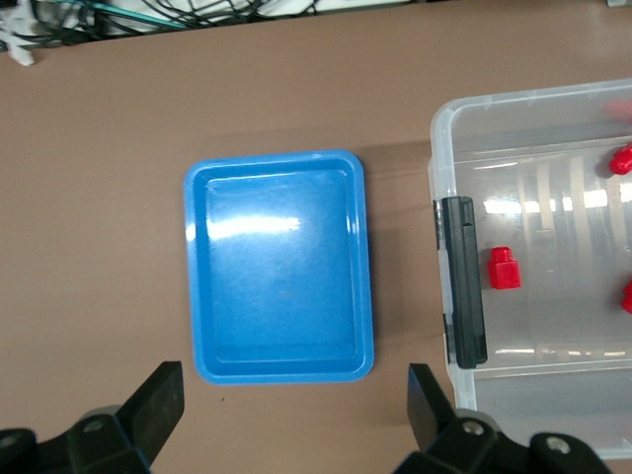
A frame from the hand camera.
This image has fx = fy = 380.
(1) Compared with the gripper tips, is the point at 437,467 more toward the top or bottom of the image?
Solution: The point at 437,467 is closer to the bottom edge than the gripper tips.
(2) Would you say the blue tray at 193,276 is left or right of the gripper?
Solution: Hmm, left.
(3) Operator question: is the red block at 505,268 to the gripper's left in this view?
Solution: no
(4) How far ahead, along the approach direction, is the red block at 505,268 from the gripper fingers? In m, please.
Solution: Something like 0.36 m.
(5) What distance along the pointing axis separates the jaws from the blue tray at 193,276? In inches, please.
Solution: 16 in ahead.
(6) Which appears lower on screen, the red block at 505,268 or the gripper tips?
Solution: In the frame, the gripper tips appear lower than the red block at 505,268.
